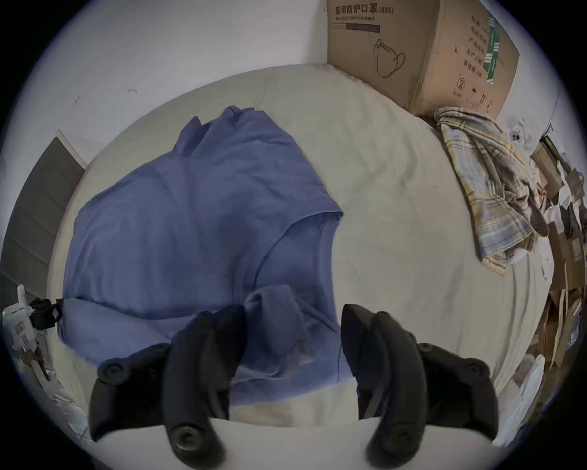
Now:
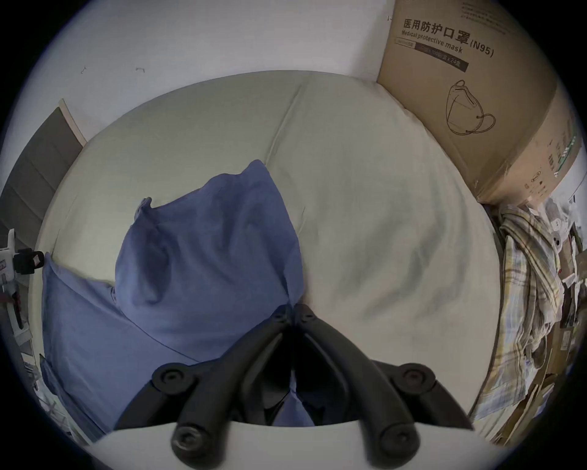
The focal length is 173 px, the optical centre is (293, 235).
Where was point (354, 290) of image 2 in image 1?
[310, 143]
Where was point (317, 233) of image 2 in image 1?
[286, 129]
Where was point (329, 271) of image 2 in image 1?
[295, 139]
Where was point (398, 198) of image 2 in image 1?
[334, 112]
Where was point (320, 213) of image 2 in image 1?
[286, 123]
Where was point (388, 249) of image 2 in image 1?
[328, 129]
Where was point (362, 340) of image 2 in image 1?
[322, 160]
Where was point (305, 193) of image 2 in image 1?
[277, 119]
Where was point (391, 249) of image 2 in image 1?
[330, 129]
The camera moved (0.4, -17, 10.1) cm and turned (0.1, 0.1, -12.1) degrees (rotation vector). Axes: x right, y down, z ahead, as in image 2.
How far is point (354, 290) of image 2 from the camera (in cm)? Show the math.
Same point in image 1: (310, 143)
Lens distortion: too large to triangulate
Depth by eye ≈ 13.0 cm
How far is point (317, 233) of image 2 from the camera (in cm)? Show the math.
Same point in image 1: (286, 129)
Lens distortion: too large to triangulate
Depth by eye ≈ 15.1 cm
